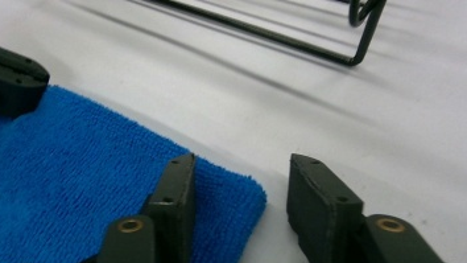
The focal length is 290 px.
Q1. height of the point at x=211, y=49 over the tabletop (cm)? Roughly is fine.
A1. 0 cm.

